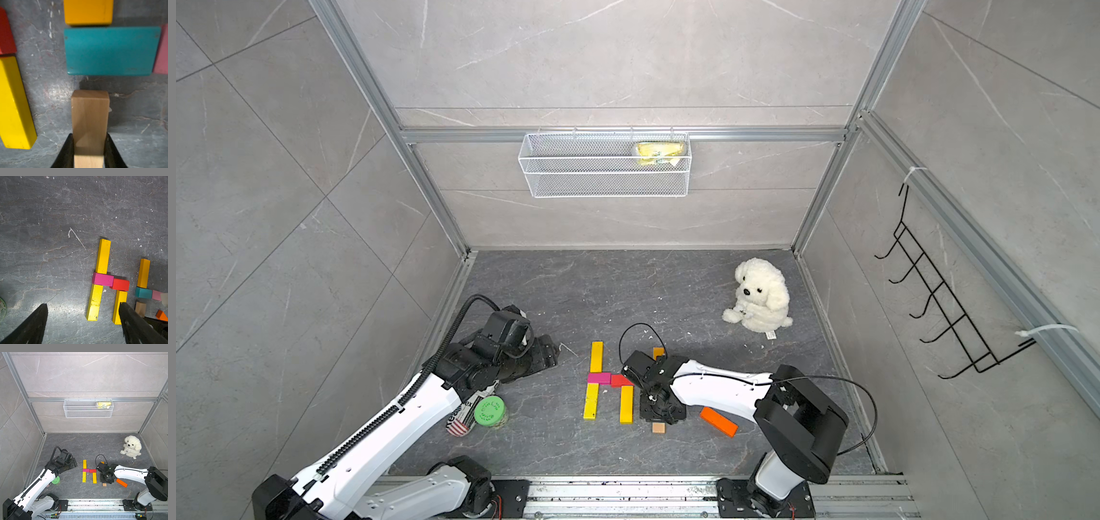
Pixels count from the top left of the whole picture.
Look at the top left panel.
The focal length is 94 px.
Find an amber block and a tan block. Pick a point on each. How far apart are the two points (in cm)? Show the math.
Amber block: pixel (87, 11), depth ≈ 5.6 cm
Tan block: pixel (90, 110), depth ≈ 7.5 cm
Offset across the image ≈ 6.0 cm
Depth offset = 7.5 − 5.6 = 1.9 cm
Total distance = √(offset across the image² + depth offset²) = √(6.0² + 1.9²) = 6.3 cm
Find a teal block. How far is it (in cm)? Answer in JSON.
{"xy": [111, 51], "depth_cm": 6.2}
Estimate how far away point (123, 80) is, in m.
0.085
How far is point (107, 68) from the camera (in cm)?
6.7
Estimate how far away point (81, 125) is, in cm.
7.9
